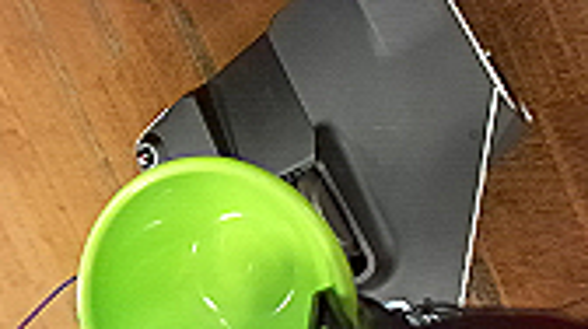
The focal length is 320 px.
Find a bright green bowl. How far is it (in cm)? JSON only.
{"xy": [211, 253], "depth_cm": 15.9}
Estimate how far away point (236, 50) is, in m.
0.82
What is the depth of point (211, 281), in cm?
15.9
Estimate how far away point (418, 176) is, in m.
0.40
